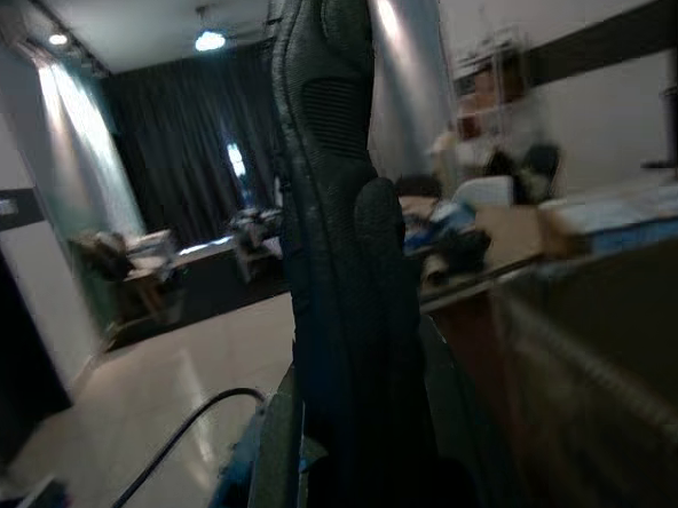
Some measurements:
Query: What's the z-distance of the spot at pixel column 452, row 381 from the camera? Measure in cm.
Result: About 7.9 cm.
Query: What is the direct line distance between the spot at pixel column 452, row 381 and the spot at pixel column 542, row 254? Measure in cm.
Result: About 91.9 cm.
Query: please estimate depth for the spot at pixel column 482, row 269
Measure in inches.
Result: About 36.0 in.
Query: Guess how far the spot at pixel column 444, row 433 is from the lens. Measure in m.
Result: About 0.073 m.
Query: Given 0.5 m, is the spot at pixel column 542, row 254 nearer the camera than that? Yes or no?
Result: No.
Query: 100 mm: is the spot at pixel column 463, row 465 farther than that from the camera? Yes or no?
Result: No.
